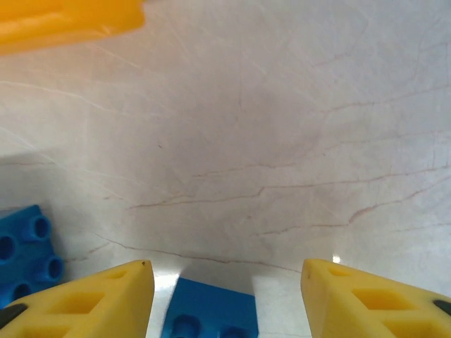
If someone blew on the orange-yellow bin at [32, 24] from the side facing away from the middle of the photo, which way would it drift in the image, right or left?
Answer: right
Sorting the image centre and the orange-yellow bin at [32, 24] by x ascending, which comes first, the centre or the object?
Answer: the object
